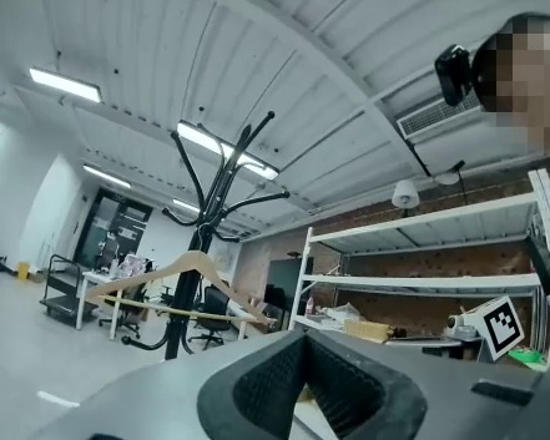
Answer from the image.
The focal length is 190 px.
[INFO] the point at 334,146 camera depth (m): 2.04
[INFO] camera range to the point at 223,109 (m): 1.94
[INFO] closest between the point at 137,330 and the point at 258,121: point at 258,121
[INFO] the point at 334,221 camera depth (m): 2.85
